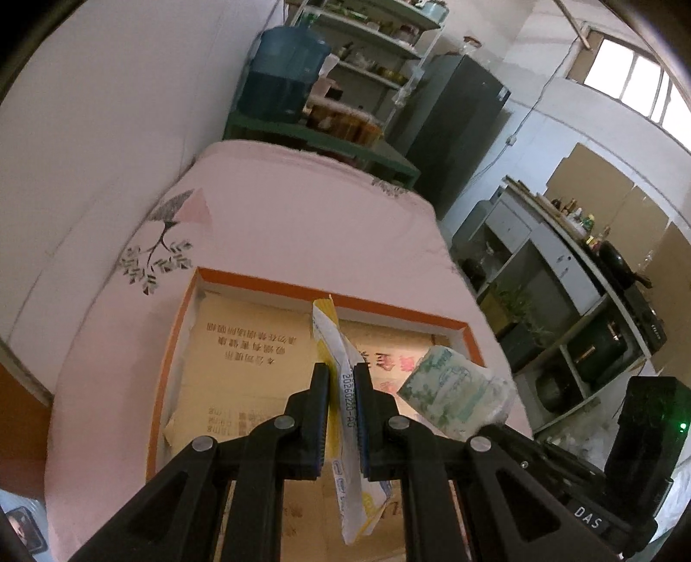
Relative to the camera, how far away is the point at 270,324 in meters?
0.22

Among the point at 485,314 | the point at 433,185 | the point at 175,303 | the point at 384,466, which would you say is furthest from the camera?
the point at 433,185

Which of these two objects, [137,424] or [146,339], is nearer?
[137,424]

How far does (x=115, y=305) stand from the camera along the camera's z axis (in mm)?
168

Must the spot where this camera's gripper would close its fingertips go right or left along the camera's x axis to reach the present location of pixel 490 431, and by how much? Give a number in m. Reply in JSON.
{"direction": "right", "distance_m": 0.095}

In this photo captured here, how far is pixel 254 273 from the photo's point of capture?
262 mm

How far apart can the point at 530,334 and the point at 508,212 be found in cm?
66.9

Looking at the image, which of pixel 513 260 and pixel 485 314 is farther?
pixel 485 314

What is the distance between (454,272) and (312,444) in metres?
0.46

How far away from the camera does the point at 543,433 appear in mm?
860

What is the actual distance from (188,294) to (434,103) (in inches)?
83.68

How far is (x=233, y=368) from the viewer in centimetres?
18.4

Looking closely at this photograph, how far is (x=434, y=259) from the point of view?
0.46 meters

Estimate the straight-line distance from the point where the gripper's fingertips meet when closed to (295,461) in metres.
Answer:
0.07

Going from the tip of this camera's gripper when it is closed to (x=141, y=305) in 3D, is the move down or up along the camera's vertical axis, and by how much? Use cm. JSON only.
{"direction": "up", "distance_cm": 3.1}

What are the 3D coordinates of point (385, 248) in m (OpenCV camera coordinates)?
(0.067, -0.084, 0.409)

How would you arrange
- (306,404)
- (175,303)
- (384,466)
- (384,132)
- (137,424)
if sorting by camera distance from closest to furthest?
(384,466) < (306,404) < (137,424) < (175,303) < (384,132)

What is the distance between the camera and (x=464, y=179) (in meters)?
2.07

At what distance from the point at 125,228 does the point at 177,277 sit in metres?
0.12

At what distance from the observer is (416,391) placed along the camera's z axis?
184 millimetres

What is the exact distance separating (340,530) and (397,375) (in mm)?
152

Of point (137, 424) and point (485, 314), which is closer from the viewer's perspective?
point (137, 424)

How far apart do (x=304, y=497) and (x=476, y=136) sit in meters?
2.48

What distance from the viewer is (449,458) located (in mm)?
64

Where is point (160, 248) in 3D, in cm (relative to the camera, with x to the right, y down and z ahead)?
(-19.3, -5.6, 22.9)

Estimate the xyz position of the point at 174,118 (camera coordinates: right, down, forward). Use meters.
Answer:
(-0.253, -0.276, 0.266)

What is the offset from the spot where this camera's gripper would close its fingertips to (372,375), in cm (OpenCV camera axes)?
(2.7, 3.2, 10.2)
